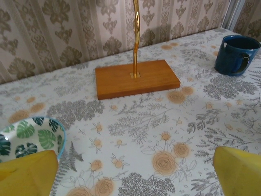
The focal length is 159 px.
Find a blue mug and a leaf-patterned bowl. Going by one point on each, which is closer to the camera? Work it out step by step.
Blue mug: at (234, 55), depth ≈ 40.0 cm
Leaf-patterned bowl: at (31, 136), depth ≈ 28.6 cm
Depths: 28.6 < 40.0
Closer to the camera: leaf-patterned bowl
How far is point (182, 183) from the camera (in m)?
0.248
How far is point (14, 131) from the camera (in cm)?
27.0
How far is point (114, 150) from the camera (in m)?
0.291
